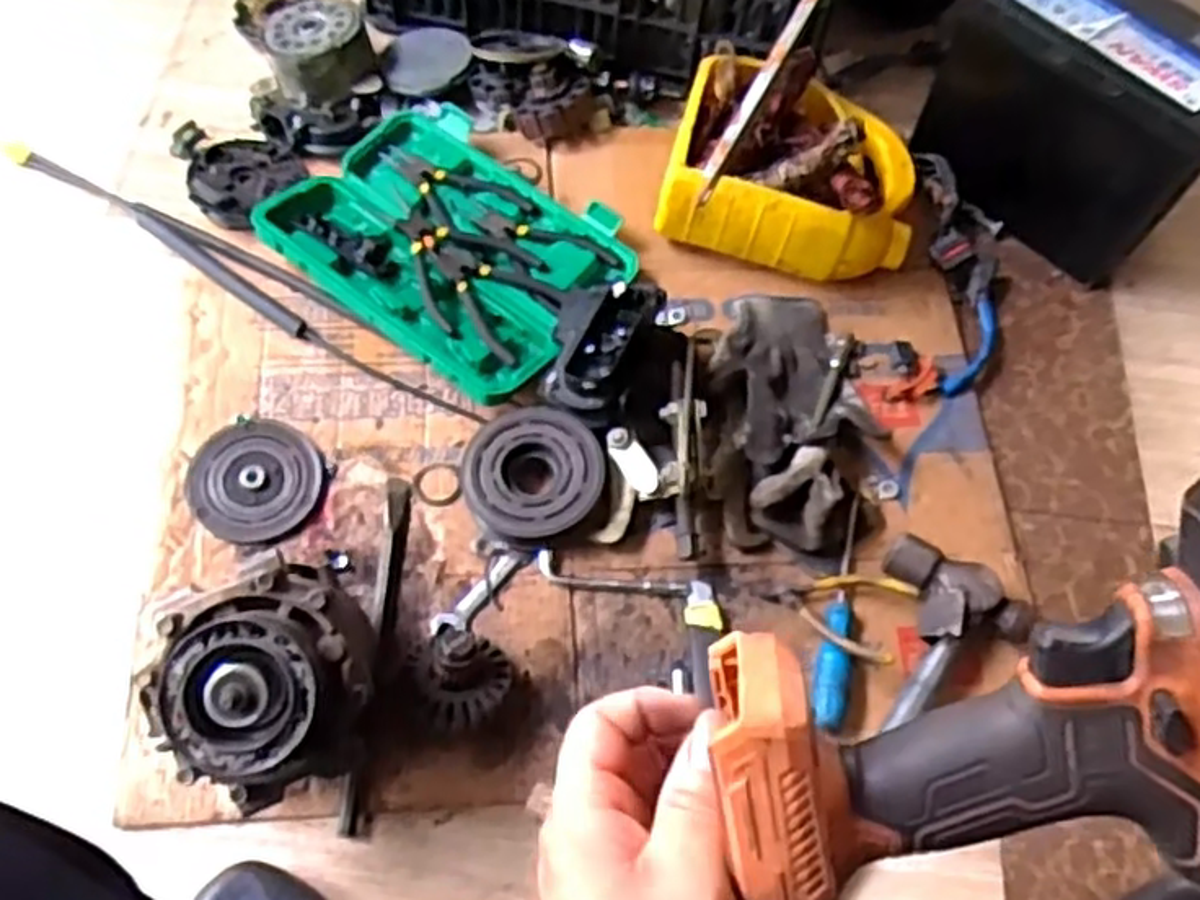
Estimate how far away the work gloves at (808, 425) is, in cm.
85.5
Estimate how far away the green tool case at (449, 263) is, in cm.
91.9
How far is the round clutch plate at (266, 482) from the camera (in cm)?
83.2
